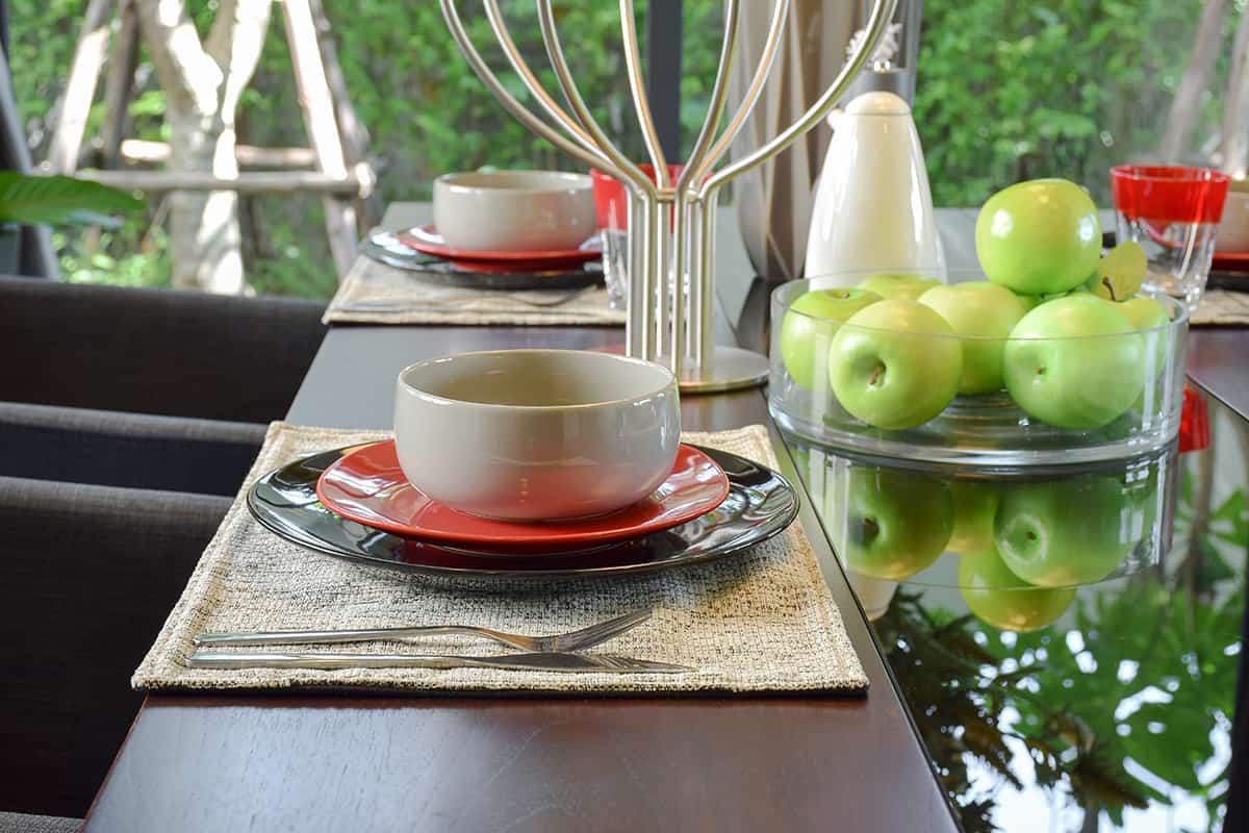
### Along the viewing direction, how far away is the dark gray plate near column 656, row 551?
1069mm

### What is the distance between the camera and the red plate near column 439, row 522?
1085mm

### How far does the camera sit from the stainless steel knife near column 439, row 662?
971mm

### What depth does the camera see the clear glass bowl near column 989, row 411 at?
1308mm

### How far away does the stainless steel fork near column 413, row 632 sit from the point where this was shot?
999mm

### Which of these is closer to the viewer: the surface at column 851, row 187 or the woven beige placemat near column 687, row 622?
the woven beige placemat near column 687, row 622

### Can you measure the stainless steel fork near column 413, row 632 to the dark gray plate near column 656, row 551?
134mm

